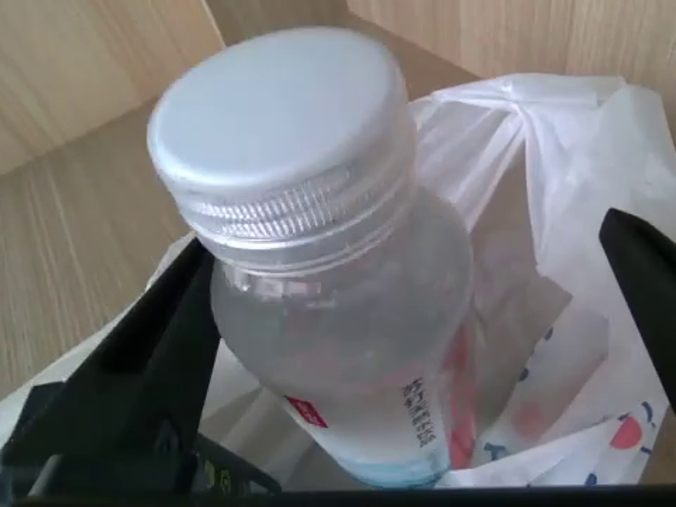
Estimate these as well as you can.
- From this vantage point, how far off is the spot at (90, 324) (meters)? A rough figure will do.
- 0.31 meters
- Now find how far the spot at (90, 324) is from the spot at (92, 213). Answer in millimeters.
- 111 millimeters
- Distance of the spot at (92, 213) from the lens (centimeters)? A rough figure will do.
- 38 centimeters
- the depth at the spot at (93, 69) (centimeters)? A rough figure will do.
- 43 centimeters
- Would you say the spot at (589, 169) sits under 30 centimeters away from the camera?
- Yes
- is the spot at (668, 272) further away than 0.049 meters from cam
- Yes
